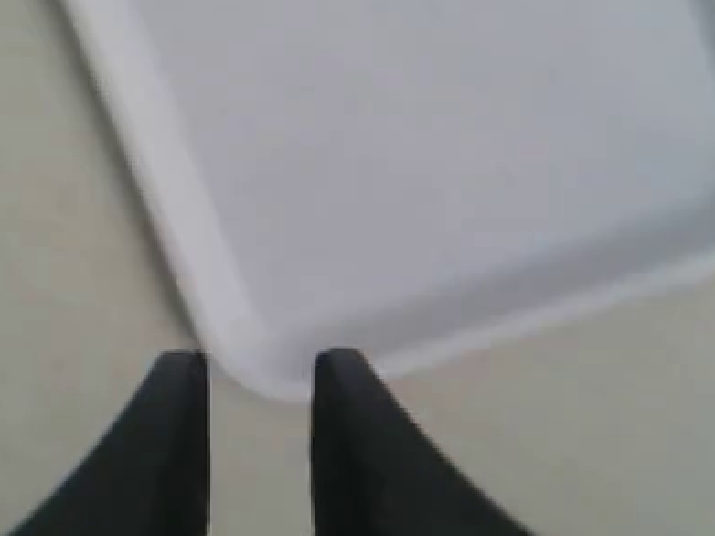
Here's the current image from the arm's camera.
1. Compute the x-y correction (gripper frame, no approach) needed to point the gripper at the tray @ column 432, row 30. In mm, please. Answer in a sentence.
Aligning the claw with the tray in the end effector's frame takes 57 mm right and 15 mm up.
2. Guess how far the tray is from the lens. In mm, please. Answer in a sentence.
The camera is separated from the tray by 285 mm.
